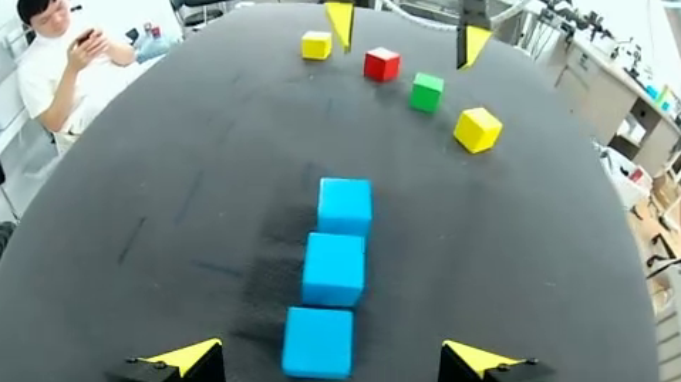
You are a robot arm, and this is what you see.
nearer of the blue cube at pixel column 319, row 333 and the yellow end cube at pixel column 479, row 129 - The blue cube.
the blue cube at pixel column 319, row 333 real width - 30 millimeters.
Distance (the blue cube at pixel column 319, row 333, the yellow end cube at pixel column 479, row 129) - 220 millimeters.
